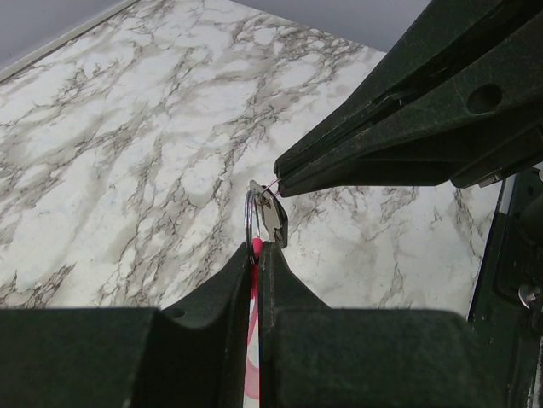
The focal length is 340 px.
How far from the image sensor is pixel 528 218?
14.40 inches

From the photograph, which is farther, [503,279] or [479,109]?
[503,279]

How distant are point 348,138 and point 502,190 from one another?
0.40m

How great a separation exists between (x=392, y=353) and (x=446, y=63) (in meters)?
0.11

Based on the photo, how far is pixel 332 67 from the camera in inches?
21.74

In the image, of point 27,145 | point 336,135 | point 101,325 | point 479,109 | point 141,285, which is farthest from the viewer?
point 27,145

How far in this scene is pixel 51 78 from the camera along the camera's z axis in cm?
52.2

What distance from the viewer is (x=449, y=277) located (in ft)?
1.15

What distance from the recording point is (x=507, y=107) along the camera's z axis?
9.4 centimetres

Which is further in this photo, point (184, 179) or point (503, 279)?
point (184, 179)

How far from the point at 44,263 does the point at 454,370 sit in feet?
1.35

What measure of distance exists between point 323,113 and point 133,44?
355mm

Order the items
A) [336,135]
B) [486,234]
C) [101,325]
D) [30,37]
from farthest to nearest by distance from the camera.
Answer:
[30,37] > [486,234] > [336,135] > [101,325]

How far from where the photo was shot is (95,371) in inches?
1.17

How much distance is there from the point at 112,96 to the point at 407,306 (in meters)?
0.49

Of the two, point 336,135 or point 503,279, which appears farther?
point 503,279

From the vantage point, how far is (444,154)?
0.440ft

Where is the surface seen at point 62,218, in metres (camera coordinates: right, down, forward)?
(-0.239, 0.016, 0.381)

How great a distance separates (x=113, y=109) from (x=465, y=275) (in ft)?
1.65

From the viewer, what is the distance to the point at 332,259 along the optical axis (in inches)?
14.18

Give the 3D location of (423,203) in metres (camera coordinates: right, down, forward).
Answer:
(0.185, 0.000, 0.405)

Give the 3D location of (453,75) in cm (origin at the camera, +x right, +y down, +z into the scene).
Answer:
(5.6, -3.9, 10.2)

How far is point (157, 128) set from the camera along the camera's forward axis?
0.46 meters
